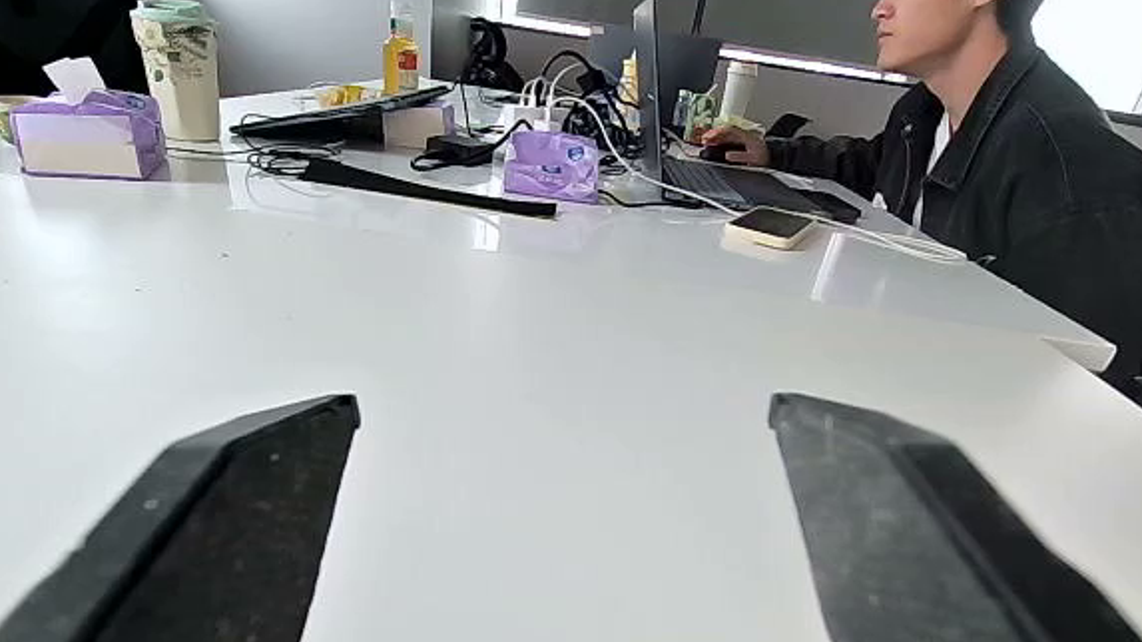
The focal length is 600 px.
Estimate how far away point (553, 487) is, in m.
0.260
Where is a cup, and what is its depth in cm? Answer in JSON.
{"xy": [174, 32], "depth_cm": 63.6}
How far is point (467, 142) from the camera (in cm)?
83.4
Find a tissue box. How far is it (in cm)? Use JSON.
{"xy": [104, 136], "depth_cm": 52.1}
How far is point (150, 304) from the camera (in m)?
0.352
